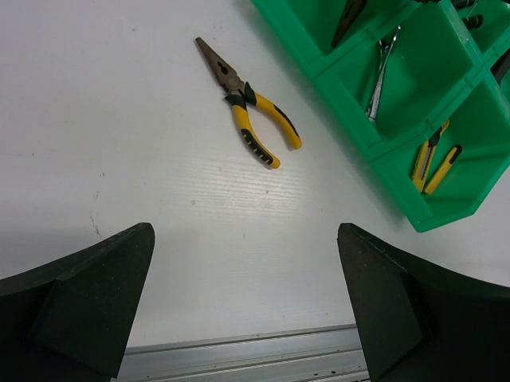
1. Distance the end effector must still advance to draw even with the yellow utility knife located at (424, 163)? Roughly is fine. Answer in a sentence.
That'd be 23 centimeters.
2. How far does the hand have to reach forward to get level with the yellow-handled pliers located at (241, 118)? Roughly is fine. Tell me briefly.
20 centimeters in the pointing direction.
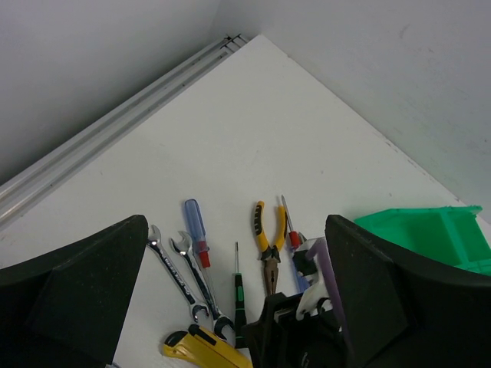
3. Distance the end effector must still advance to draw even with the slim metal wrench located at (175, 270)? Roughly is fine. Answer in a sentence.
That'd be 9 centimeters.
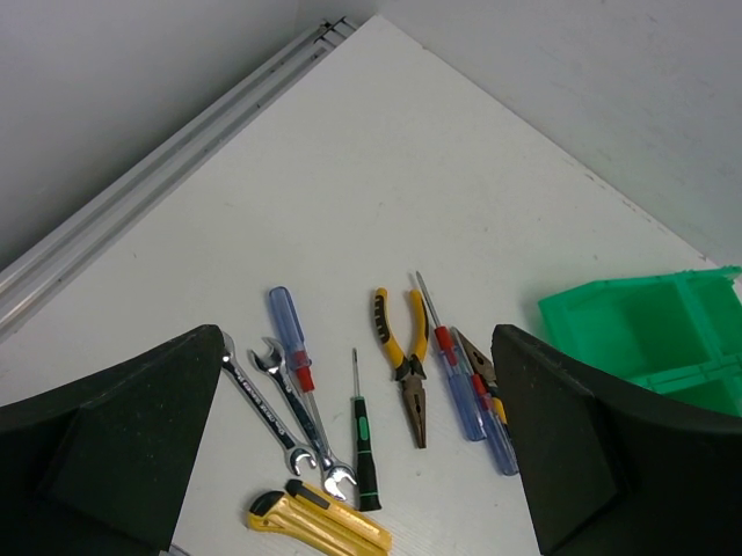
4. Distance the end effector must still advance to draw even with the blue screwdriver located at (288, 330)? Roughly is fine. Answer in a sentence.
That'd be 15 centimeters.
